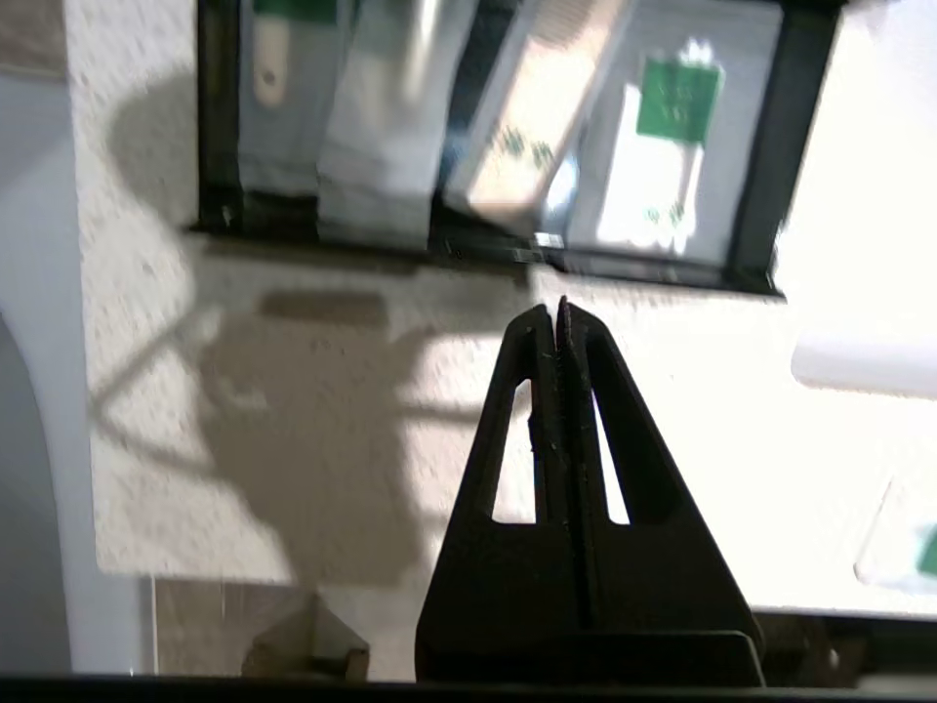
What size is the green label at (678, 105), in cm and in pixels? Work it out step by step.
Physical span ≈ 2.7 cm
Edges: (674, 140), (684, 64)
Span in pixels = √((684 − 674)² + (140 − 64)²) = 77 px
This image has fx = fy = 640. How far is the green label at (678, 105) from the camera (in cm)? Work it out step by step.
Depth = focal length × physical span ÷ span in pixels = 640 × 2.7 ÷ 77 = 22.4 cm
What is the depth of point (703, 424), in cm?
30.7
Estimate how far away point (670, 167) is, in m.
0.24
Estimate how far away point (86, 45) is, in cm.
23.3
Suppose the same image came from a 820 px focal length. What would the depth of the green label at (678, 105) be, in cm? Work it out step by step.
Depth = focal length × physical span ÷ span in pixels = 820 × 2.7 ÷ 77 = 28.8 cm
